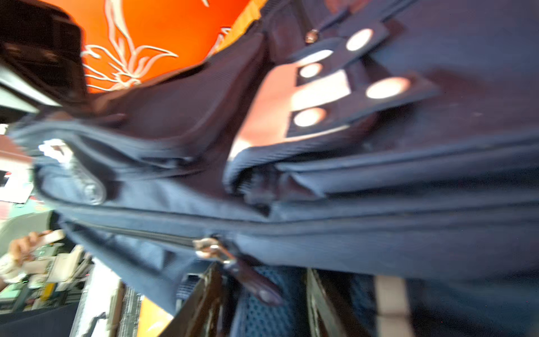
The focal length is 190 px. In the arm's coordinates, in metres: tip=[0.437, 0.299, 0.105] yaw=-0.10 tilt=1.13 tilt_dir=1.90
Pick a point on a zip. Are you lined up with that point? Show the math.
Zip: at (210, 249)
Going straight down, the gripper lands at: (261, 270)
Gap right in the image: about -0.006 m
Gap up in the image: about 0.007 m
Image right, in the arm's axes = (cos(yaw), sin(yaw)) = (cos(-0.10), sin(-0.10)) = (0.995, -0.100)
Image up, in the arm's axes = (-sin(yaw), cos(yaw)) = (0.100, 0.995)
Move = gap right * image right + gap up * image up = -0.006 * (0.995, -0.100) + 0.007 * (0.100, 0.995) = (-0.005, 0.008) m
Target = tip + move = (0.437, 0.299) + (-0.005, 0.008) = (0.432, 0.307) m
Length of the move = sqrt((-0.005)^2 + 0.008^2) = 0.009 m
Lined up (within 0.02 m)? 0.009 < 0.02, so yes
